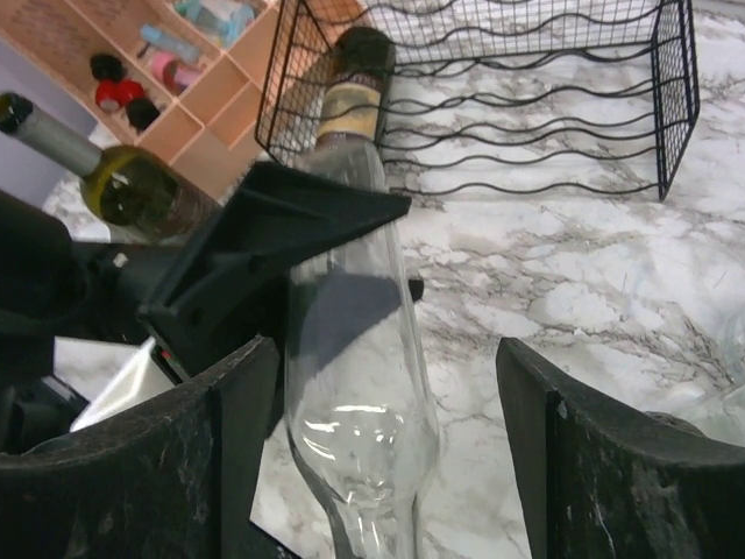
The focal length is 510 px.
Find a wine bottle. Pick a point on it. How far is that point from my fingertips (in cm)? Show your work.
Where the fingertips would meet: pixel (388, 347), depth ≈ 14.9 cm
Wine bottle: pixel (364, 52), depth ≈ 55.5 cm
Ahead = object depth − fingertip depth = 55.5 − 14.9 = 40.6 cm
Right of the fingertips ≈ -4.1 cm
Down from the fingertips ≈ -27.2 cm
Total distance = √(ahead² + right² + down²) = √(40.6² + (-4.1)² + (-27.2)²) = 49.0 cm
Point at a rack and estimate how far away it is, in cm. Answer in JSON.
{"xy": [546, 86], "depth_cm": 56.9}
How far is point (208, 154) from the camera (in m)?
0.586
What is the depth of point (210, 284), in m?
0.201
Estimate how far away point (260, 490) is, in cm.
51.1
